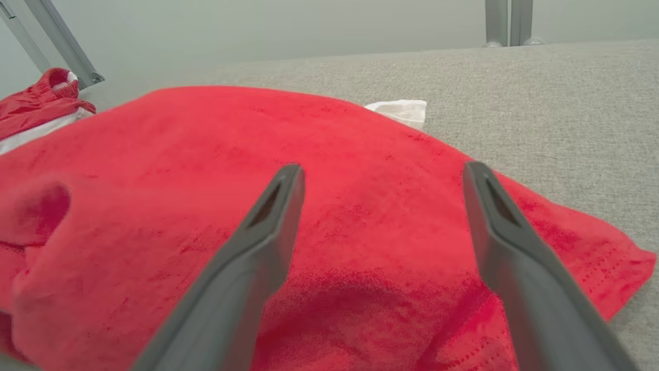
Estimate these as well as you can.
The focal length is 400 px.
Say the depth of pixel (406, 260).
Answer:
around 5.9 inches
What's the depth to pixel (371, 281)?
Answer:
around 5.7 inches
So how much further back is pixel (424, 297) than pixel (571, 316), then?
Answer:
around 3.2 inches
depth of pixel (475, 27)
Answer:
around 24.8 inches
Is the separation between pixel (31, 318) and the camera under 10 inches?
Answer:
yes
